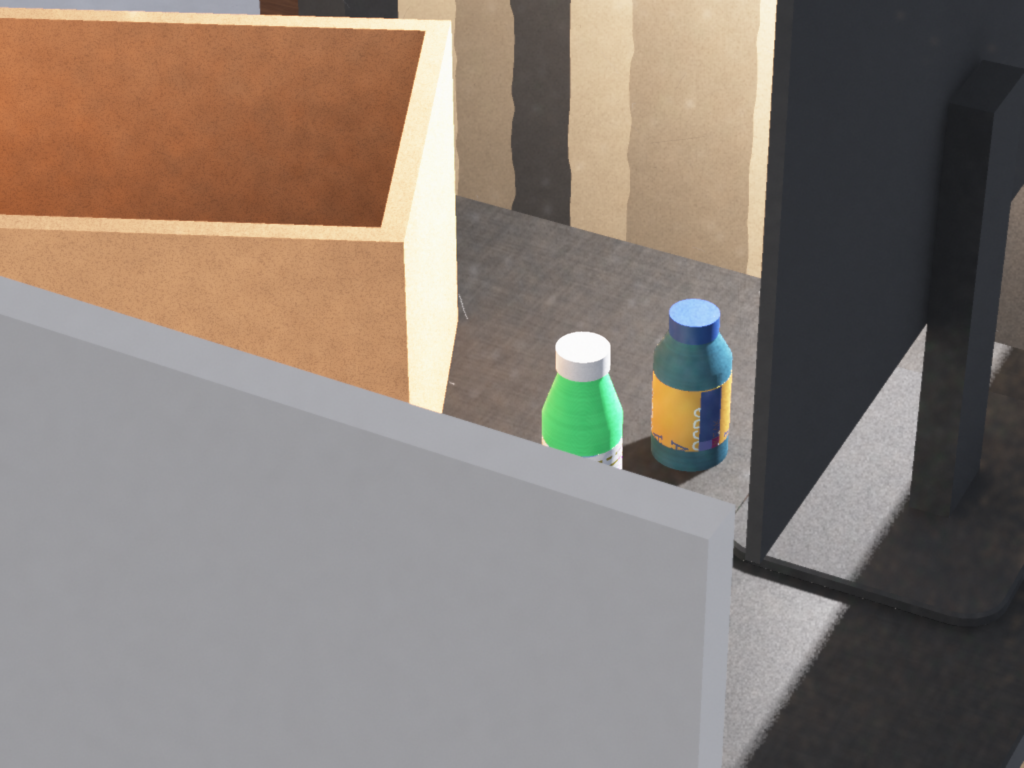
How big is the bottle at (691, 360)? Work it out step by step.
Real size ≈ 10.7 cm
Edges: (688, 470), (694, 299)
Apparent size = √((694 − 688)² + (470 − 299)²) = 171 px
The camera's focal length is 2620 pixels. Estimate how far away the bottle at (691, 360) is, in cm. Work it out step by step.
Distance from the camera = focal length × real size / apparent size = 2620 × 10.7 / 171 = 163.9 cm
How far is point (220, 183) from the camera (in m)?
1.669
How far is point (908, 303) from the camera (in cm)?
143.0
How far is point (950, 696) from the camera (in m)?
1.423
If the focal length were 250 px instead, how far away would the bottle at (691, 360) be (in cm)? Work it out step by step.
Distance from the camera = focal length × real size / apparent size = 250 × 10.7 / 171 = 15.6 cm
